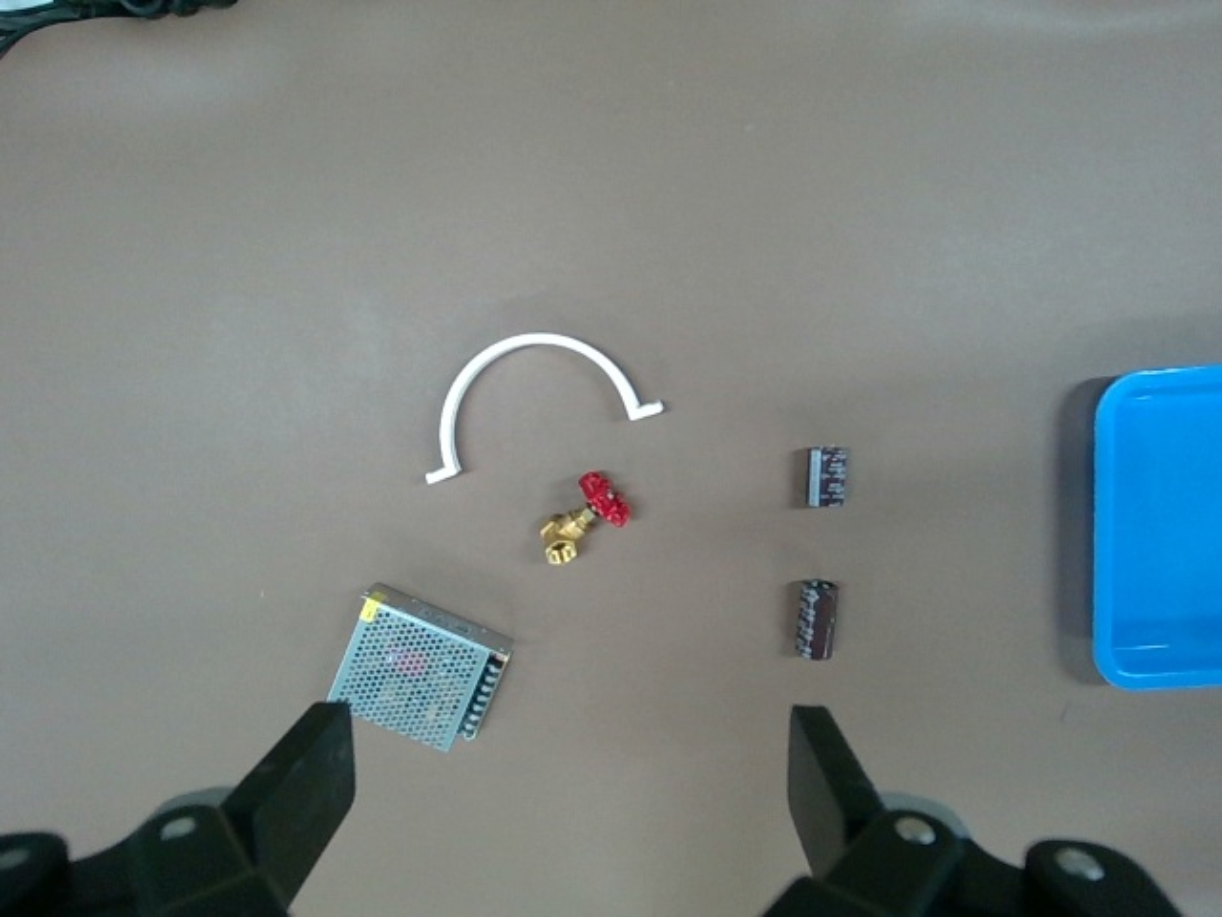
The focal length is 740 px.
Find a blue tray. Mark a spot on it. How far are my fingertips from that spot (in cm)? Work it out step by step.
Where the fingertips would meet: pixel (570, 746), depth ≈ 16.4 cm
Blue tray: pixel (1159, 415), depth ≈ 61.1 cm
Ahead = object depth − fingertip depth = 61.1 − 16.4 = 44.7 cm
Right of the fingertips ≈ 46.3 cm
Down from the fingertips ≈ -10.5 cm
Straight-line distance = √(ahead² + right² + down²) = √(44.7² + 46.3² + (-10.5)²) = 65.2 cm
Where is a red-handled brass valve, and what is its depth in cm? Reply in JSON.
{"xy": [562, 530], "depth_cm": 59.9}
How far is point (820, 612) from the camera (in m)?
0.608
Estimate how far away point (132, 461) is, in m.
0.626
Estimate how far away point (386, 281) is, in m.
0.606
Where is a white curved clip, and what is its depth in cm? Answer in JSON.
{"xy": [493, 352], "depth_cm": 59.7}
